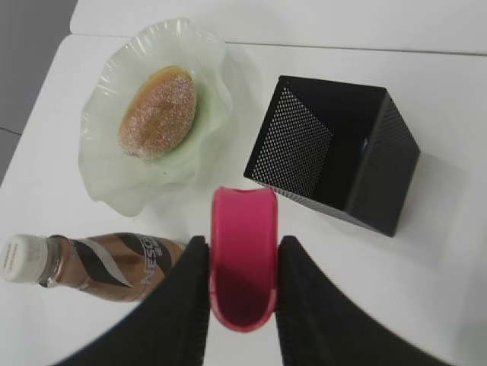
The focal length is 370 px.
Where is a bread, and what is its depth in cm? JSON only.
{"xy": [160, 116], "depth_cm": 38.8}
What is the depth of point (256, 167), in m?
0.242
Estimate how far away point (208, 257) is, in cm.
10.4
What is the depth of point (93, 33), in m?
0.611
